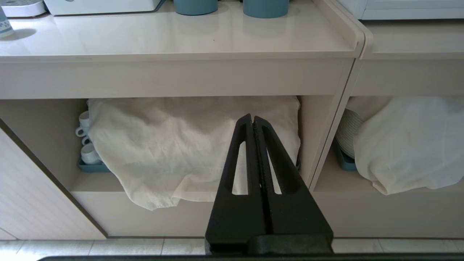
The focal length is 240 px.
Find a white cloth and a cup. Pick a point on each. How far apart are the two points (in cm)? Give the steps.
White cloth: pixel (161, 137), depth: about 76.6 cm
Cup: pixel (89, 155), depth: about 83.3 cm
Difference across the image: about 28.9 cm
Depth difference = 83.3 - 76.6 = 6.7 cm
Total distance = sqrt(difference across the image^2 + depth difference^2) = sqrt(28.9^2 + 6.7^2) = 29.7 cm
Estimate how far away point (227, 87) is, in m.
0.511
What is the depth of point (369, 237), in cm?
104.5
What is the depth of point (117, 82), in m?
0.504
